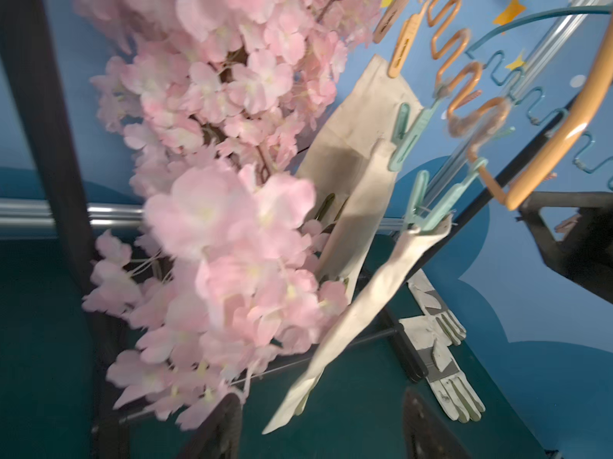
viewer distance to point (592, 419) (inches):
21
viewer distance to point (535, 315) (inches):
25
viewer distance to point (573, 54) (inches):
23
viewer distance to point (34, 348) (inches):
14
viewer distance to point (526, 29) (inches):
23
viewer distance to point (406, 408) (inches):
3
